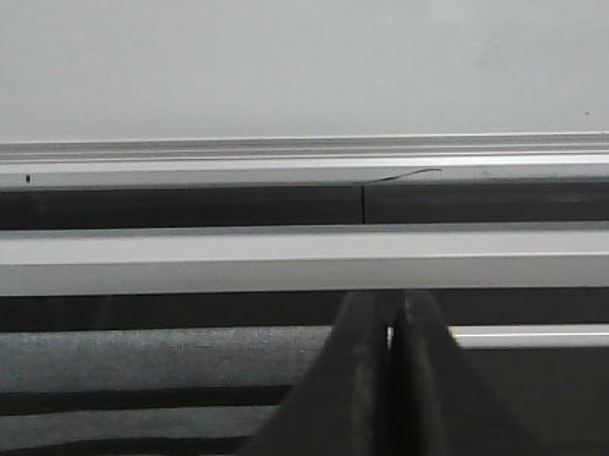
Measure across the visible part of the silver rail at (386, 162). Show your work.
Physical span ≈ 1.6 cm
Edges: (386, 137), (387, 180)
Apparent span = √((387 - 386)² + (180 - 137)²) = 43 px
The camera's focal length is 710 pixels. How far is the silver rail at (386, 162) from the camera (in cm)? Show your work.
Depth = focal length × physical span / apparent span = 710 × 1.6 / 43 = 26.4 cm
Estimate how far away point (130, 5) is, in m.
0.228
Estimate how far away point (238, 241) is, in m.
0.288
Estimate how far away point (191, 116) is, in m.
0.253
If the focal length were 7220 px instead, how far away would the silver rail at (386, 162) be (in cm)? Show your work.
Depth = focal length × physical span / apparent span = 7220 × 1.6 / 43 = 268.7 cm
